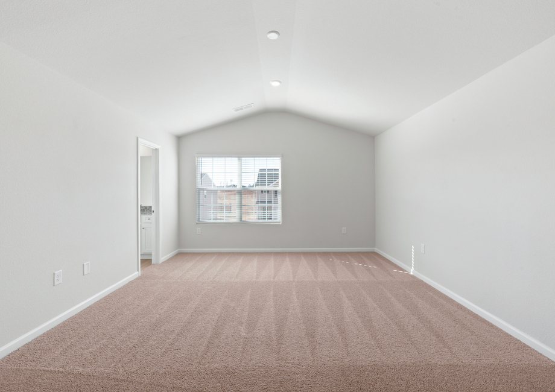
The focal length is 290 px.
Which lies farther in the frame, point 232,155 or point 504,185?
point 232,155

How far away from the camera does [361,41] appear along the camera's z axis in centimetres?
254

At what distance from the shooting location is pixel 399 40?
239 centimetres

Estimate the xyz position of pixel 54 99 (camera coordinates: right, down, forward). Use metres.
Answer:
(-1.96, -0.85, 2.53)

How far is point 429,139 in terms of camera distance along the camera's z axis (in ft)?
11.9

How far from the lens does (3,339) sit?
2.04m

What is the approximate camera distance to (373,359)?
1975 millimetres

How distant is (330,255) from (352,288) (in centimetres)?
179

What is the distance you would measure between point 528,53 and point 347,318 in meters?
2.57

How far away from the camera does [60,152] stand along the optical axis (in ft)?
8.55

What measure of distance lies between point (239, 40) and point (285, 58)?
0.66 m

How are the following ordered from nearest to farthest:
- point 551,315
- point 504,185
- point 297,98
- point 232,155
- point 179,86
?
point 551,315
point 504,185
point 179,86
point 297,98
point 232,155

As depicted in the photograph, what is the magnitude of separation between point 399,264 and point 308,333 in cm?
269

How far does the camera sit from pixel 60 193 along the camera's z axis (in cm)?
261

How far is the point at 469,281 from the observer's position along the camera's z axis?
2.85 m

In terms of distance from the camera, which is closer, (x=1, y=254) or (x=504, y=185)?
(x=1, y=254)

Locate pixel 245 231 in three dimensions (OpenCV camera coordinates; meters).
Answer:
(-0.63, 0.70, 5.59)

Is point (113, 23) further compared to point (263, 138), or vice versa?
point (263, 138)

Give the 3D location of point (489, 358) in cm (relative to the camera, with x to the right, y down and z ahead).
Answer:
(146, 112, 198)

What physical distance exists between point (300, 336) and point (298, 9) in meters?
2.65

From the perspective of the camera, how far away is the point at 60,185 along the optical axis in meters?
2.60

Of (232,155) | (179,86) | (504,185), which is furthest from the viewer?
(232,155)

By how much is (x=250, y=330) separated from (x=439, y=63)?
9.46 feet
